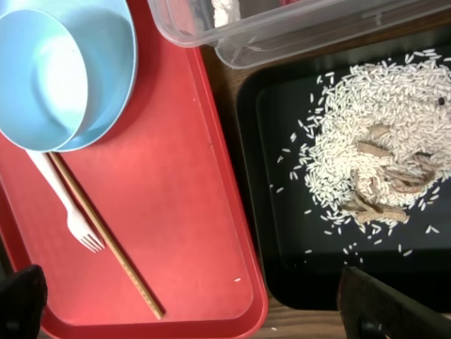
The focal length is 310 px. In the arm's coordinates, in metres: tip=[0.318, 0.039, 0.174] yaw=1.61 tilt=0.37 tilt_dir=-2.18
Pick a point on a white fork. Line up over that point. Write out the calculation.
White fork: pixel (80, 230)
Spot straight below the gripper: (250, 176)
Error right in the image ≈ -0.182 m
Error up in the image ≈ -0.080 m
Image right, in the arm's axes = (cos(yaw), sin(yaw)) = (cos(1.61), sin(1.61)) = (-0.039, 0.999)
Image up, in the arm's axes = (-sin(yaw), cos(yaw)) = (-0.999, -0.039)
Move = error right · image right + error up · image up = -0.182 · (-0.039, 0.999) + (-0.080) · (-0.999, -0.039) = (0.087, -0.179) m
Target = tip + move = (0.318, 0.039) + (0.087, -0.179) = (0.405, -0.140) m
Length of the move = √(0.087² + (-0.179)²) = 0.199 m
Lined up before the move (within 0.02 m)? 0.199 ≥ 0.02, so no
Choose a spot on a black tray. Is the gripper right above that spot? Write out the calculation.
Black tray: pixel (443, 276)
Spot straight below the gripper: (250, 176)
Error right in the image ≈ 0.148 m
Error up in the image ≈ -0.074 m
Image right, in the arm's axes = (cos(yaw), sin(yaw)) = (cos(1.61), sin(1.61)) = (-0.039, 0.999)
Image up, in the arm's axes = (-sin(yaw), cos(yaw)) = (-0.999, -0.039)
Move = error right · image right + error up · image up = 0.148 · (-0.039, 0.999) + (-0.074) · (-0.999, -0.039) = (0.068, 0.151) m
Target = tip + move = (0.318, 0.039) + (0.068, 0.151) = (0.386, 0.190) m
Length of the move = √(0.068² + 0.151²) = 0.166 m
Lined up (within 0.02 m)? 0.166 ≥ 0.02, so no
